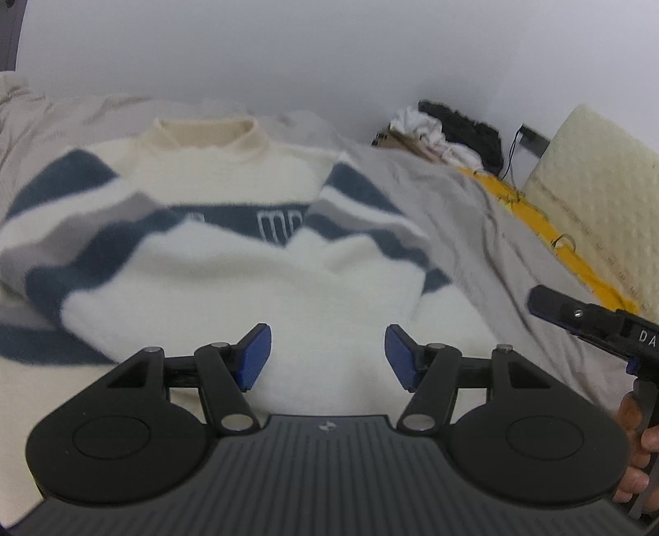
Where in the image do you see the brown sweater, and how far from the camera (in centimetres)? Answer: I can't spot any brown sweater.
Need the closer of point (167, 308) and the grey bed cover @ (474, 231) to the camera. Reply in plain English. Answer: From the camera's viewpoint, the closer of point (167, 308) and the grey bed cover @ (474, 231) is point (167, 308).
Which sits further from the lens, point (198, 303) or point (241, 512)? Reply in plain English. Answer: In this photo, of point (241, 512) and point (198, 303), the more distant one is point (198, 303).
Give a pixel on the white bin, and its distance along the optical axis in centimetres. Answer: I don't see any white bin in this image.
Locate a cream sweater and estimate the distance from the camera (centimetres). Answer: (263, 264), 24.1 centimeters
